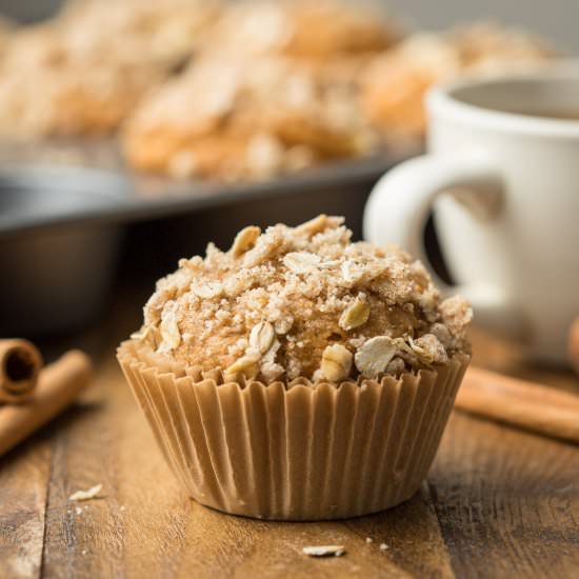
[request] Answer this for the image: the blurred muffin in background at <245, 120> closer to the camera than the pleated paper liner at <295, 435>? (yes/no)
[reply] no
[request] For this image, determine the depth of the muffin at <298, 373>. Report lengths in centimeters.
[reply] Roughly 34.3cm.
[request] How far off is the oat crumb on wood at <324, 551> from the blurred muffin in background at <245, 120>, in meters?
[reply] Around 0.220m.
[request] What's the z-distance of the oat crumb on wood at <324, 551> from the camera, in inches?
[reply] Its depth is about 13.5in.
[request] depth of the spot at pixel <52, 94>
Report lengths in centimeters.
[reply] That's 62.8cm.
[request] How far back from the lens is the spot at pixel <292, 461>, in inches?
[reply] The depth is 13.7in.
